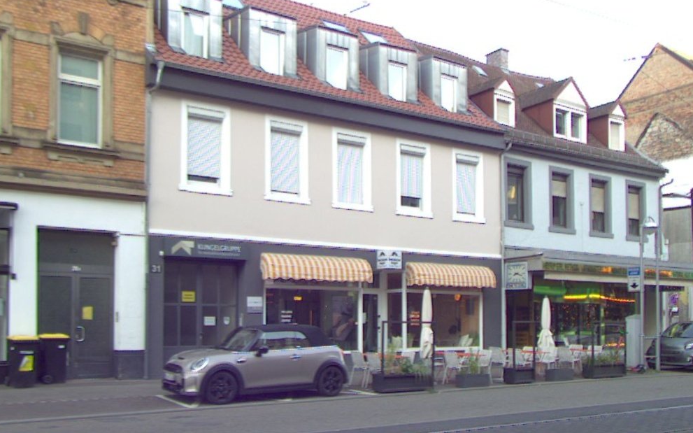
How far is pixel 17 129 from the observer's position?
585 inches

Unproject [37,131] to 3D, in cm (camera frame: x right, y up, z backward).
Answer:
(-687, 183, -1503)

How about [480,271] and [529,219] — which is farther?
[529,219]

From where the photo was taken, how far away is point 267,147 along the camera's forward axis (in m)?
18.9

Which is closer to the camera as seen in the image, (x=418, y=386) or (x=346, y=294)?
(x=418, y=386)

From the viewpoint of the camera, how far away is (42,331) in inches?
564

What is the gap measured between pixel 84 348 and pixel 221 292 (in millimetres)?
4485

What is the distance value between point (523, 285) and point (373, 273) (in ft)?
19.5

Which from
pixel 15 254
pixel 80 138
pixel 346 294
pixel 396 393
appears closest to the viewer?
pixel 396 393

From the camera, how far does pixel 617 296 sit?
28.6 m

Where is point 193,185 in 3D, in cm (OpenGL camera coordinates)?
(-385, 76, -1721)

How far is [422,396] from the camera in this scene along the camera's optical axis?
41.4 ft

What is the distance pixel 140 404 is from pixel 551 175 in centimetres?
1876

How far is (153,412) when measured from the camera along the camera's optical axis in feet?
34.7

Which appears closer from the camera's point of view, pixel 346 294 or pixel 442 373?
pixel 442 373

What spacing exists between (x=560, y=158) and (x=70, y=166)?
1760cm

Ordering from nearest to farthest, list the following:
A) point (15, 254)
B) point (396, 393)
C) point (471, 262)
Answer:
point (396, 393) < point (15, 254) < point (471, 262)

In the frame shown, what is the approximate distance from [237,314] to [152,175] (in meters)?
4.04

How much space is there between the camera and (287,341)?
45.3 feet

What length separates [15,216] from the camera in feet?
47.7

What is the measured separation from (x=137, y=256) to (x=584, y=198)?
57.1 ft

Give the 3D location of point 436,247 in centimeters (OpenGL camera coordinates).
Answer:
(275, -97, -2179)

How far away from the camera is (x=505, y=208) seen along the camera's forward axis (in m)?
26.4
